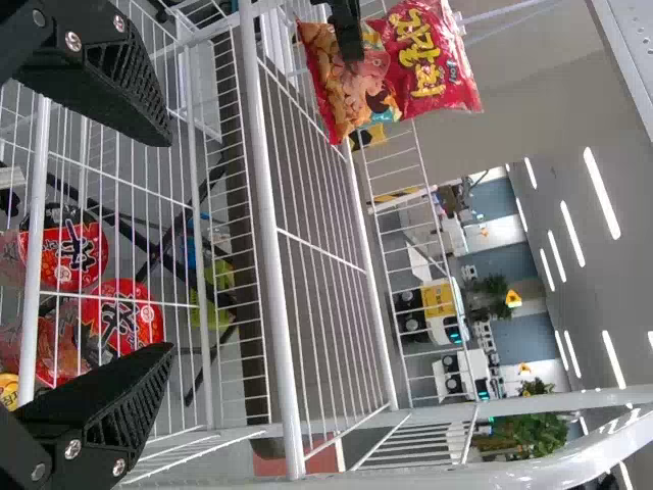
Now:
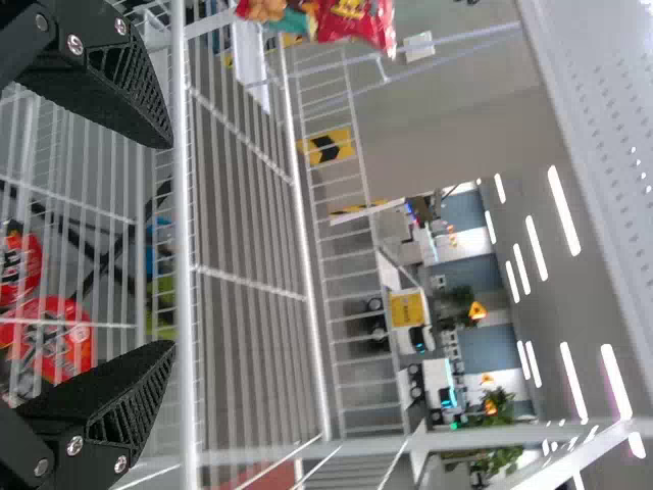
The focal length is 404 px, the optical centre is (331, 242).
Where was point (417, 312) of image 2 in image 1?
[450, 302]
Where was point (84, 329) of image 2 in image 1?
[150, 310]
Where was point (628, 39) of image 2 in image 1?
out of view
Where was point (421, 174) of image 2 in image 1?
[455, 159]
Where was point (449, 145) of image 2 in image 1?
[483, 127]
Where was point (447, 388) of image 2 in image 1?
[483, 379]
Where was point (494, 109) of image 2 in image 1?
[531, 87]
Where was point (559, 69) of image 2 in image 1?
[624, 25]
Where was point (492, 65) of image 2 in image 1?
[527, 42]
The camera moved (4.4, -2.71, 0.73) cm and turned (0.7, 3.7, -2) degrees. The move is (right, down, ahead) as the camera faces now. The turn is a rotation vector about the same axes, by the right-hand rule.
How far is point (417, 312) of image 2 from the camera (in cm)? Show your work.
Same point in image 1: (450, 302)
Lens distortion: small
Corrected for the turn = (450, 302) rotated by (-0.7, -3.7, 2) degrees = (420, 310)
Shift in x = 420 - 417 = 3 px, too small to triangulate
Depth by eye ~ 466.0 cm
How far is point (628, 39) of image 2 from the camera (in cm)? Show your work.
Same point in image 1: out of view, so can't triangulate
Depth by eye ~ 47.6 cm
